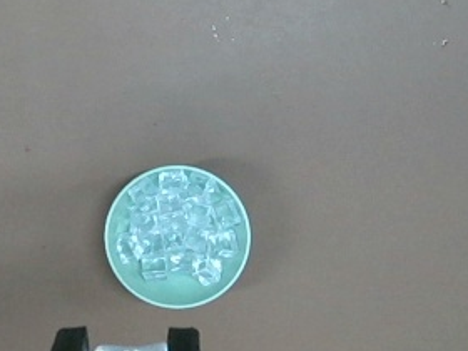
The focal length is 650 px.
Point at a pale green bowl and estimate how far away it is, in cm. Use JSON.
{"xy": [174, 293], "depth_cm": 61.2}
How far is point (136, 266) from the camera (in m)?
0.613
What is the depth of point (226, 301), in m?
0.651
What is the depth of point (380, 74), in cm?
62.8
